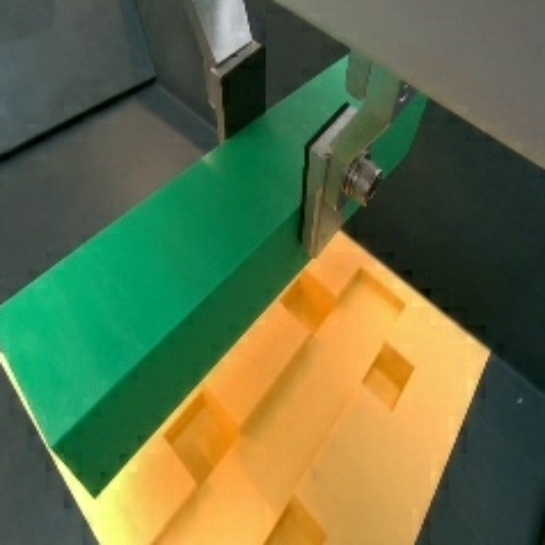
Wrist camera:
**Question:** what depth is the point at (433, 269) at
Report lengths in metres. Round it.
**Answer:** 0.33 m

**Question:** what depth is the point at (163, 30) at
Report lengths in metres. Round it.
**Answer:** 0.45 m

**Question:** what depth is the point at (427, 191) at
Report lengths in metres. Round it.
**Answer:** 0.30 m

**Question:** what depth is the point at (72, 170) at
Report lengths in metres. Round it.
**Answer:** 0.38 m

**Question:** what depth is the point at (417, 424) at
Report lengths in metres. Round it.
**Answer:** 0.22 m

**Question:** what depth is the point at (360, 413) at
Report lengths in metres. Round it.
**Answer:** 0.22 m

